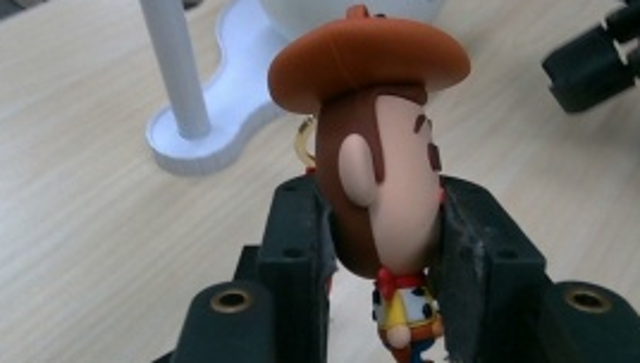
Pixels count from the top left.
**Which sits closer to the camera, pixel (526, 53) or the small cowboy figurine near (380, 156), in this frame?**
the small cowboy figurine near (380, 156)

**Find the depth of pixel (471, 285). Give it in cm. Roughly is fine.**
approx. 8 cm

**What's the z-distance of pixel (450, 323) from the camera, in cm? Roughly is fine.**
approx. 9 cm

